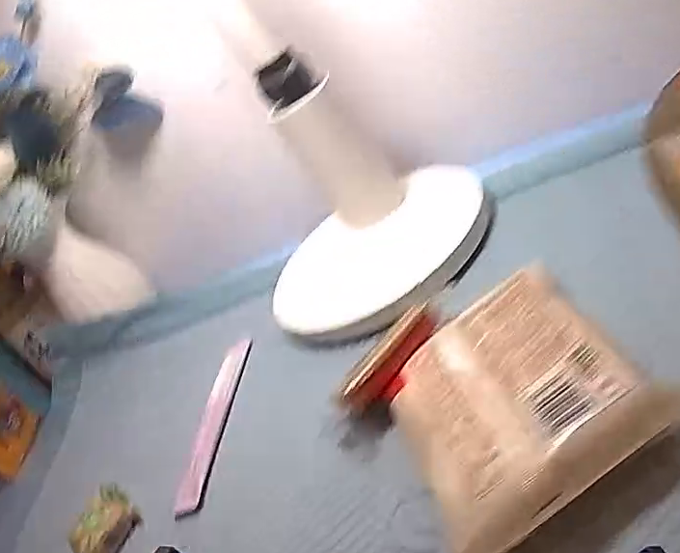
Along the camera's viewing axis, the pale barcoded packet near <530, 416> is 19.3 centimetres out.
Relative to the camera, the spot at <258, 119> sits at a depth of 47.9 centimetres.
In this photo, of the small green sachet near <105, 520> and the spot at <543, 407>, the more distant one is the small green sachet near <105, 520>.
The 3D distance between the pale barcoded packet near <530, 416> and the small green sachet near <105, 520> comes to 27.8 centimetres.
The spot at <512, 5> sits 37.7 centimetres from the camera.
